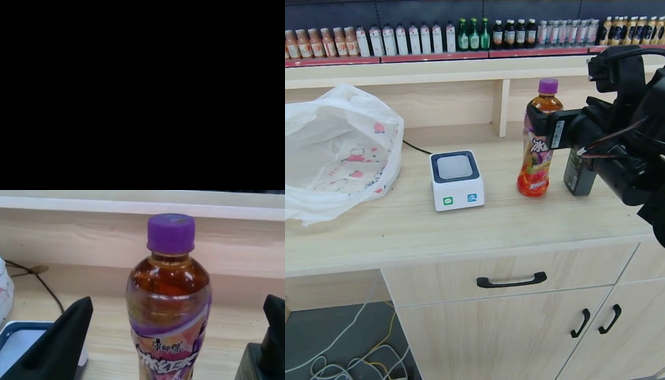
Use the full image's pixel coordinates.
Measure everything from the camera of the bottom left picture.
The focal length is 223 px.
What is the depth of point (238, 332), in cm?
38.6
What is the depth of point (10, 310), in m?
0.427
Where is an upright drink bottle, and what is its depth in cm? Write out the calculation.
Position in the image: (167, 346)
Edge pixels: (128, 318), (208, 318)
Apparent size = 208 − 128 = 80 px
Real size ≈ 5.5 cm
Depth = focal length × real size / apparent size = 223 × 5.5 / 80 = 15.3 cm
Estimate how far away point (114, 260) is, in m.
0.563
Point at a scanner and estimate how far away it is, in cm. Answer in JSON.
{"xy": [8, 349], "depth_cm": 26.4}
